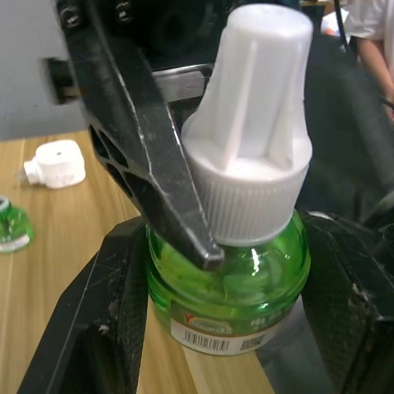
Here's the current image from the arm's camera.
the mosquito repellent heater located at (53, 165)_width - 0.07 m
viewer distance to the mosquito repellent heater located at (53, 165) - 0.37 m
